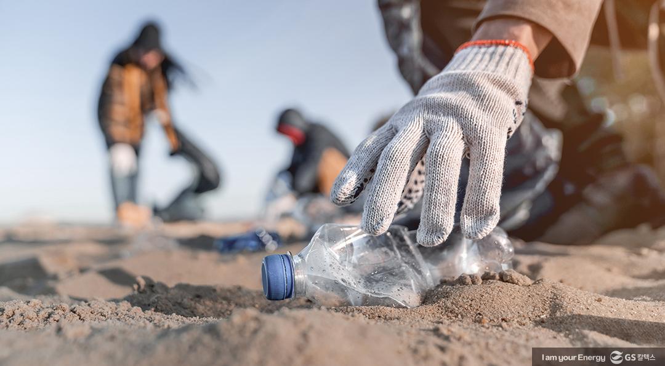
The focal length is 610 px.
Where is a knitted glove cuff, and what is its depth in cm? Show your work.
Pixel: (495, 59)
Endpoints: (455, 54), (532, 65)
Apparent size = √((532 − 455)² + (65 − 54)²) = 78 px
True size ≈ 6.2 cm
Distance from the camera = focal length × true size / apparent size = 610 × 6.2 / 78 = 48.5 cm
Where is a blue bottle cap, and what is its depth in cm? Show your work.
Pixel: (277, 277)
Endpoints: (276, 254), (279, 299)
Apparent size = √((279 − 276)² + (299 − 254)²) = 45 px
True size ≈ 3.1 cm
Distance from the camera = focal length × true size / apparent size = 610 × 3.1 / 45 = 42.0 cm
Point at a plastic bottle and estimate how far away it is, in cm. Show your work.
Pixel: (377, 266)
Endpoints: (261, 275), (510, 254)
Apparent size = √((510 − 261)² + (275 − 254)²) = 250 px
True size ≈ 20.1 cm
Distance from the camera = focal length × true size / apparent size = 610 × 20.1 / 250 = 49.0 cm
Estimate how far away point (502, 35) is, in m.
0.499
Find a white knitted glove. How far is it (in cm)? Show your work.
Pixel: (444, 142)
Endpoints: (370, 232), (524, 48)
Apparent size = √((524 − 370)² + (232 − 48)²) = 240 px
True size ≈ 17.1 cm
Distance from the camera = focal length × true size / apparent size = 610 × 17.1 / 240 = 43.5 cm
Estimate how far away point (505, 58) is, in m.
0.475
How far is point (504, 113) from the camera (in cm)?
44.1
